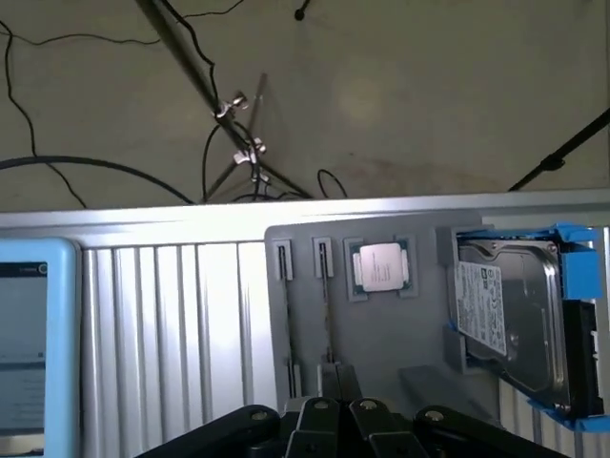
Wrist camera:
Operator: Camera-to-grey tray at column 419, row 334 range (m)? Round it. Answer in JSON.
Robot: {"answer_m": 0.35}
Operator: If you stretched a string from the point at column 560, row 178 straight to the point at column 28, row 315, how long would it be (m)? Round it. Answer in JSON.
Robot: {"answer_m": 1.45}
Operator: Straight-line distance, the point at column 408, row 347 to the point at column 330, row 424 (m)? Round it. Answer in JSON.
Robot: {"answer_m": 0.28}
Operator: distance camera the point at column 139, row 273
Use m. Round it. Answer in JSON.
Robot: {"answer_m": 0.36}
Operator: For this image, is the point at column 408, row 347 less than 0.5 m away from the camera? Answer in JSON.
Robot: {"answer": true}
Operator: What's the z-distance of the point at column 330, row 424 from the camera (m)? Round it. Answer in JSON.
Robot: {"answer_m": 0.10}
